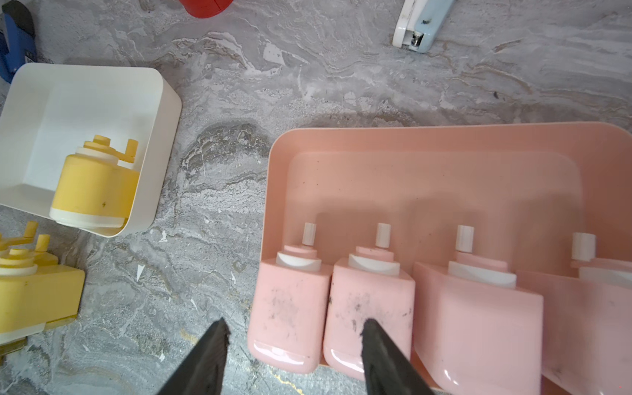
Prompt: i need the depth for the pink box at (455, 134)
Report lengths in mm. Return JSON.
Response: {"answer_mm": 216}

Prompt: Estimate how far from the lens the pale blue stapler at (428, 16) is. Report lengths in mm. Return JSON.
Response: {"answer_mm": 236}

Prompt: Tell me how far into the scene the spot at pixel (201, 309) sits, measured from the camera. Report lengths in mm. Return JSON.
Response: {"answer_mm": 265}

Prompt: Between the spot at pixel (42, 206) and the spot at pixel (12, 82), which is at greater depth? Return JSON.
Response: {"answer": "spot at pixel (12, 82)"}

